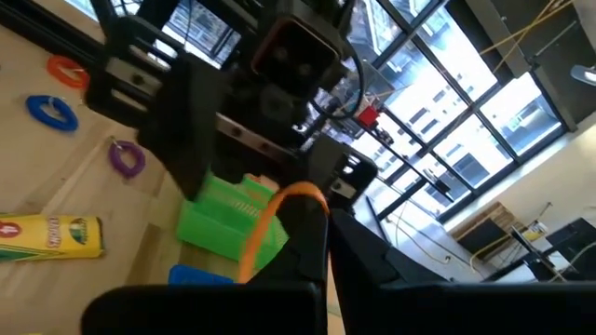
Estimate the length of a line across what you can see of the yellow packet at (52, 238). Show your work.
Actual size ~ 3.7 cm
Endpoints: (52, 216), (52, 259)
Size in the image = 259 - 216 = 43 px
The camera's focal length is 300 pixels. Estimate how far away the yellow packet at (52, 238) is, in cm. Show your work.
Distance from the camera = focal length * actual size / size in the image = 300 * 3.7 / 43 = 25.8 cm
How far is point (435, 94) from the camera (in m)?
3.779
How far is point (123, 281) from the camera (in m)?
0.274
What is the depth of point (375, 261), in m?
0.066
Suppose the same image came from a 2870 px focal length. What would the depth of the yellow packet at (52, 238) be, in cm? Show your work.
Distance from the camera = focal length * actual size / size in the image = 2870 * 3.7 / 43 = 247.0 cm
